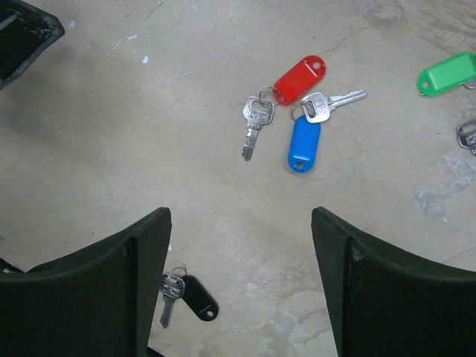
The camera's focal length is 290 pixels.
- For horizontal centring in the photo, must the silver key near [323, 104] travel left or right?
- left
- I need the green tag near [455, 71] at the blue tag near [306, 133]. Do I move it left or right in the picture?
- left
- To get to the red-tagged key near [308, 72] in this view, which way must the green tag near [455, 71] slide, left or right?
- left
